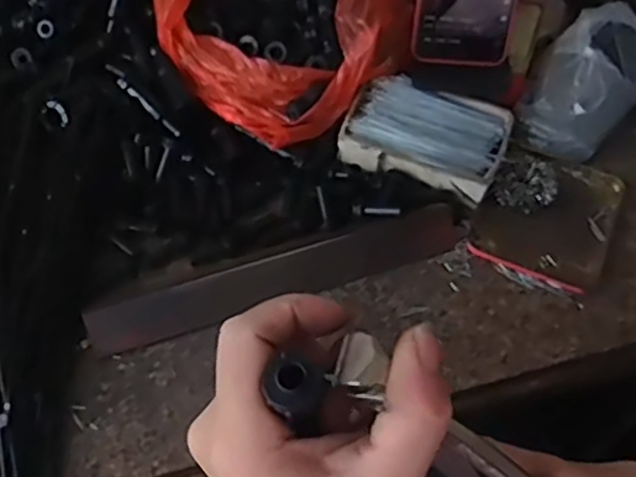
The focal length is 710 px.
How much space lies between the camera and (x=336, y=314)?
242 mm

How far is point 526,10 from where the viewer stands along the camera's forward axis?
678 millimetres

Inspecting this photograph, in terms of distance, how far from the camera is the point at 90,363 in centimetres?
49.9

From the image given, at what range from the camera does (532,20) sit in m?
0.659

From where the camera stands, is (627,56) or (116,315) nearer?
(116,315)

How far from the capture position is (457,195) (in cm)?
58.5

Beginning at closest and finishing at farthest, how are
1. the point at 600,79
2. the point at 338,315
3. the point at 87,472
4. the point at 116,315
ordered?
the point at 338,315 → the point at 87,472 → the point at 116,315 → the point at 600,79

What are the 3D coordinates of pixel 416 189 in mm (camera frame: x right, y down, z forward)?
(80, -39, 589)

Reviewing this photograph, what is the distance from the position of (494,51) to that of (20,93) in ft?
1.258

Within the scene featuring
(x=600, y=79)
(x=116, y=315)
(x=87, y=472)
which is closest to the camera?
(x=87, y=472)

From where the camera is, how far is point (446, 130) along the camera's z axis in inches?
23.72

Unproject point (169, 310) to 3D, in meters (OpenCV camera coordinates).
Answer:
(-0.109, 0.053, 0.518)

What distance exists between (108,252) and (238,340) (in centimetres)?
35.1

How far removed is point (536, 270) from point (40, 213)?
382mm

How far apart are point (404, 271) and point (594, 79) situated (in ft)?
0.678

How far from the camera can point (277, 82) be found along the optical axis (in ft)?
1.883

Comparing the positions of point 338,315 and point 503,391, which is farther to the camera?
point 503,391

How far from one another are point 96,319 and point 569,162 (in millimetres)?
407

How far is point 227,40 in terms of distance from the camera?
23.15 inches

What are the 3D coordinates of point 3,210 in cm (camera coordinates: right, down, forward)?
(-23.5, -2.1, 52.1)

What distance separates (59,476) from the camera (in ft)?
1.502

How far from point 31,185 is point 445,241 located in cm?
32.3

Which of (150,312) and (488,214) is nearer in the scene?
(150,312)
